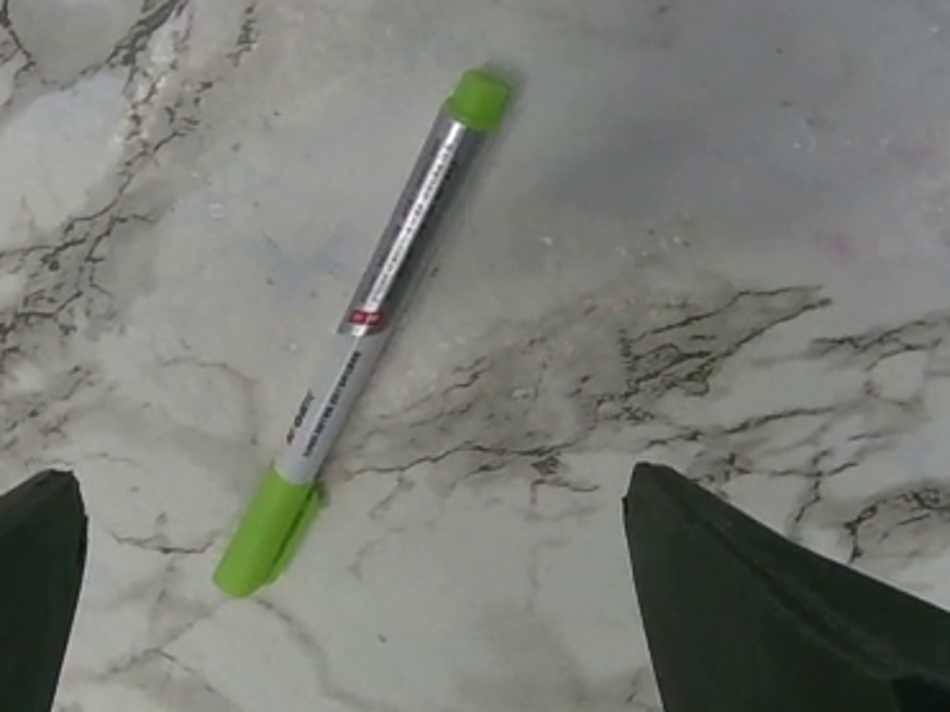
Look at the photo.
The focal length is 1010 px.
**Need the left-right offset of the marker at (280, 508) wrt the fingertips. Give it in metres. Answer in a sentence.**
To line the gripper up with the marker, it needs to move 0.020 m to the left.

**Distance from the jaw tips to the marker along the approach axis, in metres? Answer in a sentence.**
Measured along the approach axis, the fingertips are short of the marker by 0.044 m.

